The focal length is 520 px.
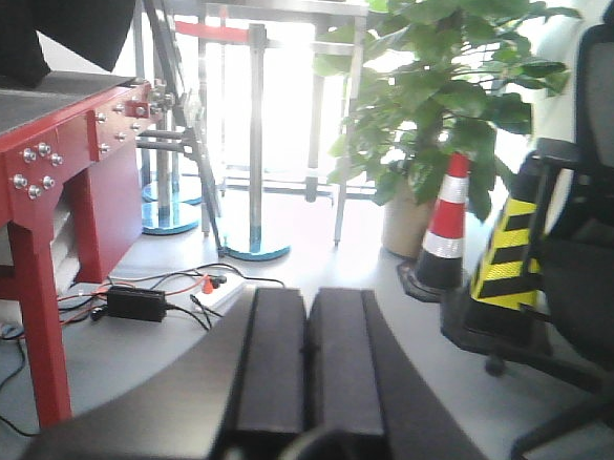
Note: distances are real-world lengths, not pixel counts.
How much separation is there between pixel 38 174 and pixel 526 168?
1222 mm

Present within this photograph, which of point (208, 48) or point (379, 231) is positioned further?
point (379, 231)

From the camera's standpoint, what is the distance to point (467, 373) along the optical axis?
4.854 ft

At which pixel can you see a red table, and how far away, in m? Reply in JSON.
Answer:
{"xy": [36, 142], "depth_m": 0.707}

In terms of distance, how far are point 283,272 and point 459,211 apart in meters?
0.662

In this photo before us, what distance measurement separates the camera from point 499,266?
1519 millimetres

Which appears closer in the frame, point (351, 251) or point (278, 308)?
point (278, 308)

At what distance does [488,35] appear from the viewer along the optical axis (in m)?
1.629

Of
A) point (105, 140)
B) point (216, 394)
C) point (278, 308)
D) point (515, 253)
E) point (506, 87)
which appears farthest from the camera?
point (506, 87)

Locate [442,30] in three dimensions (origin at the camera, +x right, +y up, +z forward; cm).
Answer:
(43.9, 64.5, 167.0)

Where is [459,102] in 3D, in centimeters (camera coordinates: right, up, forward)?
(46.5, 39.0, 157.9)

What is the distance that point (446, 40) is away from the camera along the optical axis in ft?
5.297

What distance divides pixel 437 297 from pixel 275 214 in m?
0.913

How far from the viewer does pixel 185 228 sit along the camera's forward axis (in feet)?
7.156

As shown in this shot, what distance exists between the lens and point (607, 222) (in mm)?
1282

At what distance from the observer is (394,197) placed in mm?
2012

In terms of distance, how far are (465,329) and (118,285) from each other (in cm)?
113.6

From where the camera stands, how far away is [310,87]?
2.400 metres
